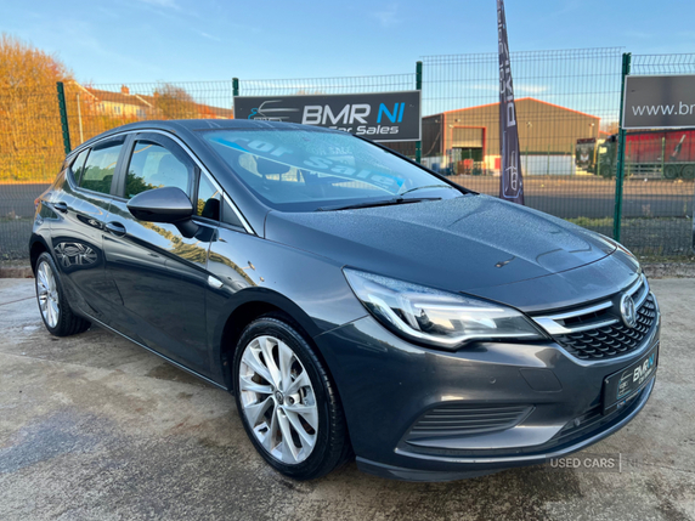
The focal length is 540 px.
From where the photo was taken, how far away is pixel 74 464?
2.44 m

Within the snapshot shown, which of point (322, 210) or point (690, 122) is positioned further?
point (690, 122)

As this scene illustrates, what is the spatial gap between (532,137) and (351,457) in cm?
711

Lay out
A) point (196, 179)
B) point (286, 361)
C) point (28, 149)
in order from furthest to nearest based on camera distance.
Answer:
point (28, 149) → point (196, 179) → point (286, 361)

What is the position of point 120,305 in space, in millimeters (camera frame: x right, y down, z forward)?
(-1329, 263, 3139)

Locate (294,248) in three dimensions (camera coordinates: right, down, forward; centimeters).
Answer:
(-21, -5, 212)

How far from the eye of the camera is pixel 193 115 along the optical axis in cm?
748

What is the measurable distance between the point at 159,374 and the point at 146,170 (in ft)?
4.36

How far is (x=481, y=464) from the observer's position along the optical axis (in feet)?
5.83

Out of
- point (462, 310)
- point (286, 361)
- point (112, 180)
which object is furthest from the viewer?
point (112, 180)

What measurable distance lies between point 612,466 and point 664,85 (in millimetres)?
5856

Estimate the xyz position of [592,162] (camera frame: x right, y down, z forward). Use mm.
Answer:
(4043, -1627, 8823)

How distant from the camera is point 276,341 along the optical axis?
7.08 feet

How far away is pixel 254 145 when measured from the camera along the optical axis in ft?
9.50

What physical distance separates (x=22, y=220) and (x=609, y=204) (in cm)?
1146

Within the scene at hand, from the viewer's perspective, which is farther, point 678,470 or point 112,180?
point 112,180

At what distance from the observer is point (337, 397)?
1.96 meters

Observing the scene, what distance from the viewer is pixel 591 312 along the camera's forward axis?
1.88 metres

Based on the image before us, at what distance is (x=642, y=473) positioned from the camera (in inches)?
90.3

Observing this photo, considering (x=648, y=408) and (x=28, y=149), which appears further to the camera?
(x=28, y=149)

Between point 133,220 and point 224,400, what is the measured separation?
1139 millimetres

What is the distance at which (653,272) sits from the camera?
5.96 meters

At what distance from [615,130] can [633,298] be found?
5.76 m
